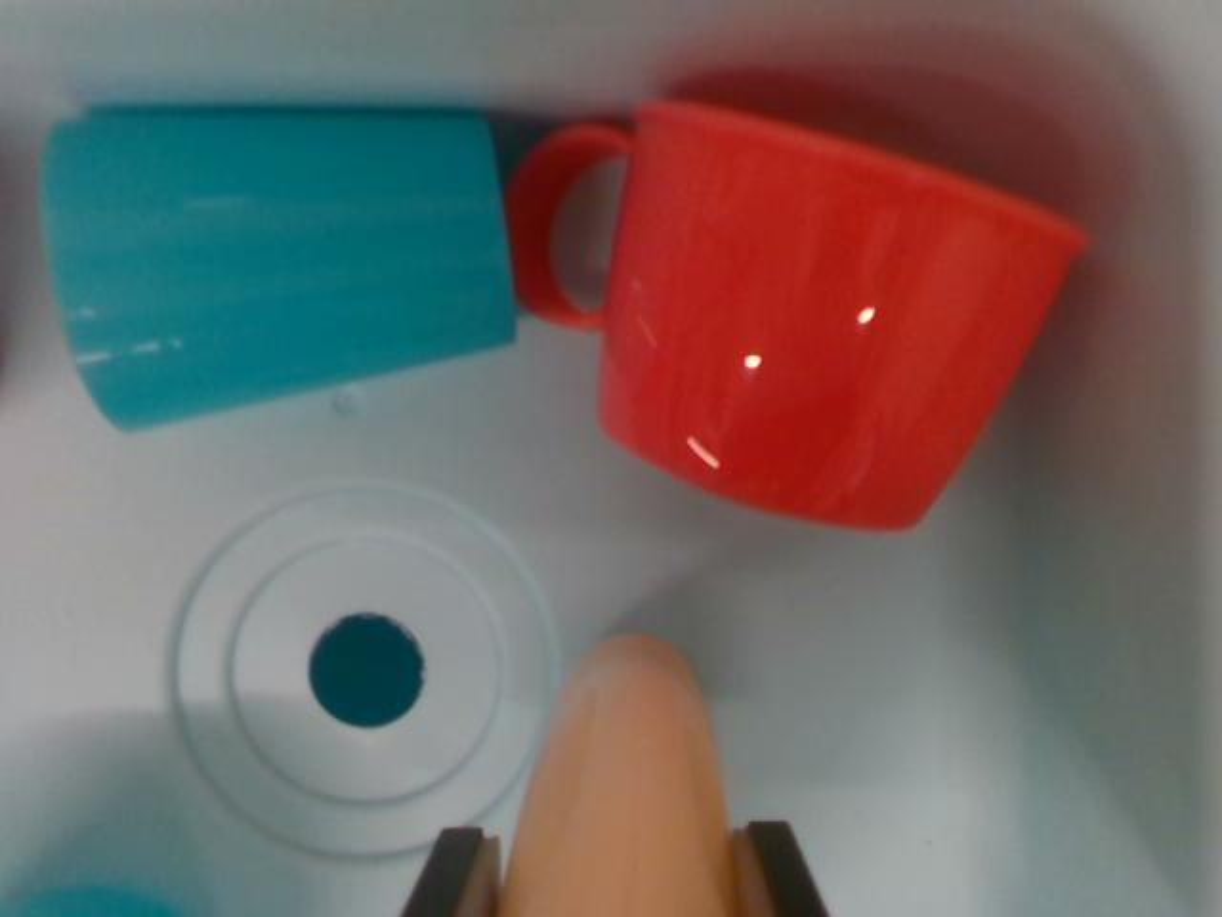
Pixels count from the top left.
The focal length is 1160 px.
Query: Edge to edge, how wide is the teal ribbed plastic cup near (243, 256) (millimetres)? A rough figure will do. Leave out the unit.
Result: 35
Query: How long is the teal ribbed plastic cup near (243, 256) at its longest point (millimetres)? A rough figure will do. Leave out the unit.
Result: 54
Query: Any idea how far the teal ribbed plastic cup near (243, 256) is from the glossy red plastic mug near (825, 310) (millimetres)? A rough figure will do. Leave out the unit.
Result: 70
